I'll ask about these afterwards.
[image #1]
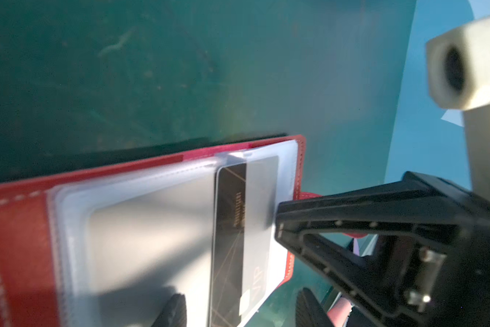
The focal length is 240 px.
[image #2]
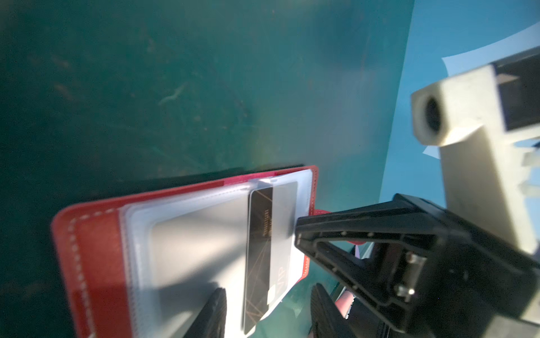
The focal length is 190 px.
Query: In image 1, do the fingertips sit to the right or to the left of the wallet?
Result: right
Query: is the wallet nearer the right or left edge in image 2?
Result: left
